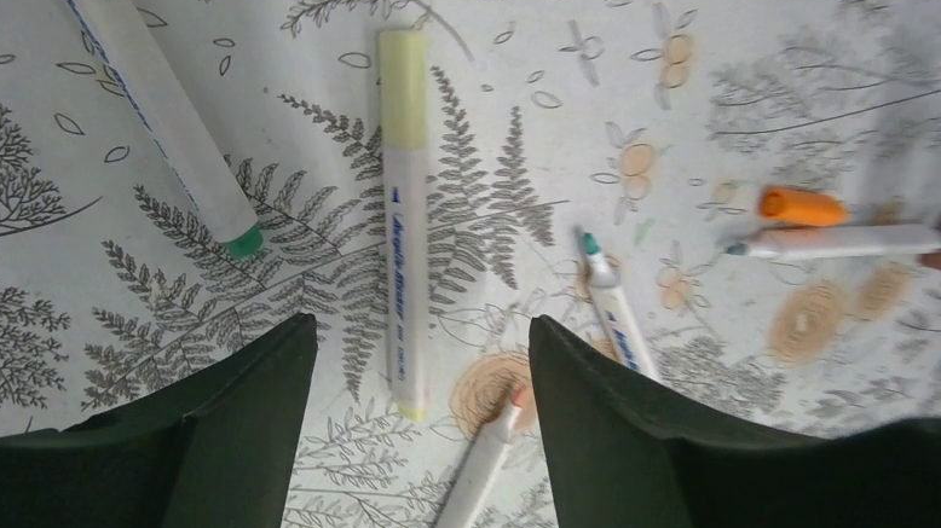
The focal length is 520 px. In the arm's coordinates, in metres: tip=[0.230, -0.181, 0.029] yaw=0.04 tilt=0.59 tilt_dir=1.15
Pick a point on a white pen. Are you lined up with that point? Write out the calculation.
White pen: pixel (843, 241)
Where the gripper would land: (407, 303)
Gap right in the picture: about 0.178 m
Gap up in the picture: about 0.006 m
Picture right, in the arm's axes = (cos(yaw), sin(yaw)) = (cos(0.04), sin(0.04)) = (0.999, 0.040)
Picture up, in the arm's axes = (-sin(yaw), cos(yaw)) = (-0.040, 0.999)
Move = gap right * picture right + gap up * picture up = 0.178 * (0.999, 0.040) + 0.006 * (-0.040, 0.999) = (0.178, 0.013) m
Target = tip + move = (0.230, -0.181) + (0.178, 0.013) = (0.408, -0.168) m
Distance to move = sqrt(0.178^2 + 0.013^2) = 0.178 m
Lined up (within 0.02 m)? 0.178 >= 0.02, so no
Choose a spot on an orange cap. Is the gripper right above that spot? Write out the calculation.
Orange cap: pixel (792, 206)
Where the gripper would land: (407, 303)
Gap right in the picture: about 0.147 m
Gap up in the picture: about 0.022 m
Picture right, in the arm's axes = (cos(yaw), sin(yaw)) = (cos(0.04), sin(0.04)) = (0.999, 0.040)
Picture up, in the arm's axes = (-sin(yaw), cos(yaw)) = (-0.040, 0.999)
Move = gap right * picture right + gap up * picture up = 0.147 * (0.999, 0.040) + 0.022 * (-0.040, 0.999) = (0.146, 0.028) m
Target = tip + move = (0.230, -0.181) + (0.146, 0.028) = (0.376, -0.153) m
Distance to move = sqrt(0.146^2 + 0.028^2) = 0.149 m
Lined up (within 0.02 m)? 0.149 >= 0.02, so no
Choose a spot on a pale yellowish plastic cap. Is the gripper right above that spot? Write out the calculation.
Pale yellowish plastic cap: pixel (400, 42)
Where the gripper would land: (407, 303)
Gap right in the picture: about -0.001 m
Gap up in the picture: about 0.076 m
Picture right, in the arm's axes = (cos(yaw), sin(yaw)) = (cos(0.04), sin(0.04)) = (0.999, 0.040)
Picture up, in the arm's axes = (-sin(yaw), cos(yaw)) = (-0.040, 0.999)
Move = gap right * picture right + gap up * picture up = -0.001 * (0.999, 0.040) + 0.076 * (-0.040, 0.999) = (-0.004, 0.076) m
Target = tip + move = (0.230, -0.181) + (-0.004, 0.076) = (0.226, -0.105) m
Distance to move = sqrt((-0.004)^2 + 0.076^2) = 0.076 m
Lined up (within 0.02 m)? 0.076 >= 0.02, so no
